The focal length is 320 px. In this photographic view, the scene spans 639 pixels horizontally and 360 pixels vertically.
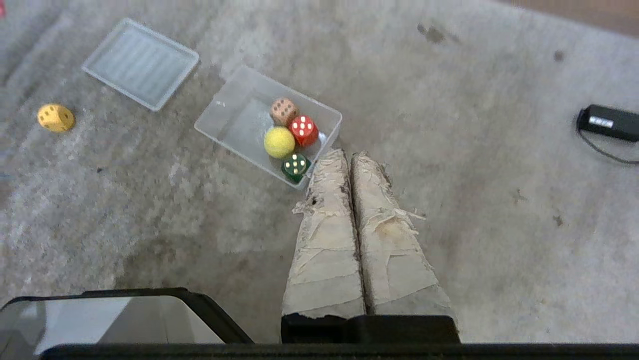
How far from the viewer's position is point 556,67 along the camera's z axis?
71.3cm

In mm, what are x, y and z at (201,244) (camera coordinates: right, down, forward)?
(-244, 131, 665)

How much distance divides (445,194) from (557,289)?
263 millimetres

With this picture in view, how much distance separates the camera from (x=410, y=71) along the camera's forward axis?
0.741 metres

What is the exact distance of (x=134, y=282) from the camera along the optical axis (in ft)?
2.150

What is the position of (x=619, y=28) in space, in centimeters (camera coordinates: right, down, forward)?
(69.8, -35.5, 73.4)

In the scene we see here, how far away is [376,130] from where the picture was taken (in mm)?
704

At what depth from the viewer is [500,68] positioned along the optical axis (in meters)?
0.722

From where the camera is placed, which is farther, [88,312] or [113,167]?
[113,167]

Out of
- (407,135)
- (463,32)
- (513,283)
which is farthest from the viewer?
(463,32)

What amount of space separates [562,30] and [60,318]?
109.4 centimetres

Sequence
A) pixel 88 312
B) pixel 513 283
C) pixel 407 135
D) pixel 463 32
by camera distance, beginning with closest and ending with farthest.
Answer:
pixel 88 312, pixel 513 283, pixel 407 135, pixel 463 32

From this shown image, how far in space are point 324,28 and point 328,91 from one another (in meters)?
0.181

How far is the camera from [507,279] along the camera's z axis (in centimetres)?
59.3

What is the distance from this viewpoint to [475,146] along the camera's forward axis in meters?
0.673

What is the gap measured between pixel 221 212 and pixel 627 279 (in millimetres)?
796

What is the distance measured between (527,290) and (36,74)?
49.67 inches

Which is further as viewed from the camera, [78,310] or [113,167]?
[113,167]

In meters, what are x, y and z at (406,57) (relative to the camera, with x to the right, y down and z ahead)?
(0.205, -0.294, 0.754)

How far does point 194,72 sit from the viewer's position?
795mm

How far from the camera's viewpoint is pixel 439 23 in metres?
0.774

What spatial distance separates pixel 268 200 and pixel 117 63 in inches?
22.04

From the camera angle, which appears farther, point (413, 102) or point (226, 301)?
point (413, 102)
